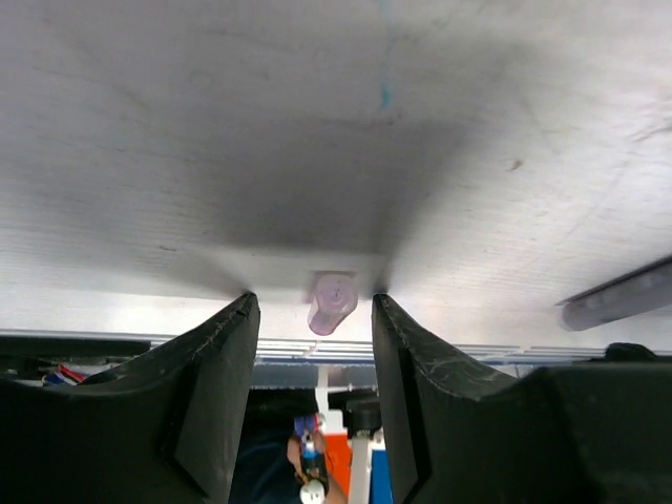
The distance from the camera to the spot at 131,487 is 6.4 cm.
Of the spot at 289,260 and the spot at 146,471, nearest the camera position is the spot at 146,471.
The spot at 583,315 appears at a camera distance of 15.4 cm.
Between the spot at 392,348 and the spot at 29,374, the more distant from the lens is the spot at 29,374.
